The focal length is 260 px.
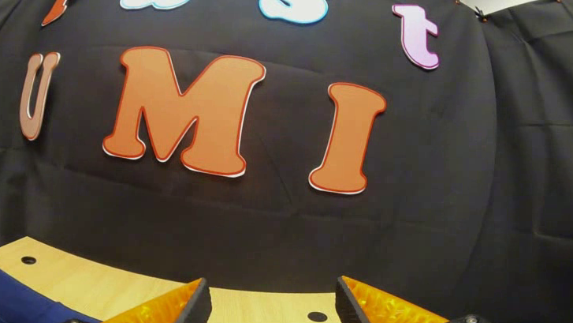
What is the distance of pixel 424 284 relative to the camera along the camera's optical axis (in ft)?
2.18

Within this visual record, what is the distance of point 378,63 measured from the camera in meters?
0.58

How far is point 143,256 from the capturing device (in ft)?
1.84

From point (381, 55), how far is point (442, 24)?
32.3 cm

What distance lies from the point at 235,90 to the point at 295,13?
0.885 feet

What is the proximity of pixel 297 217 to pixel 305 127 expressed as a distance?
0.769 feet

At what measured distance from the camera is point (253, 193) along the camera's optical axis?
574mm

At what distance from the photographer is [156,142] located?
534 mm

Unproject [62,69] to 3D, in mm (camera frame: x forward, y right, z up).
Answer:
(487, -622, 333)

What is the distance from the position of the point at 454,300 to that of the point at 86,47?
143.3 cm

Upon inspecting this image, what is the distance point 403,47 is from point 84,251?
1102mm

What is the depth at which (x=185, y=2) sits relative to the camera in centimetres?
50.8

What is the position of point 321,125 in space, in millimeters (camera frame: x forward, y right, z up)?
(573, 80, 91)

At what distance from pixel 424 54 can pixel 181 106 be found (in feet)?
2.12

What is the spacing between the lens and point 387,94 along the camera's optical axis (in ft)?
1.93

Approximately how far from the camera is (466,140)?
0.63m

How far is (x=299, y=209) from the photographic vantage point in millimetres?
591

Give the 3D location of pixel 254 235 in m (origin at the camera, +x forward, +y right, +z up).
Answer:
(0.588, -0.075, -0.198)
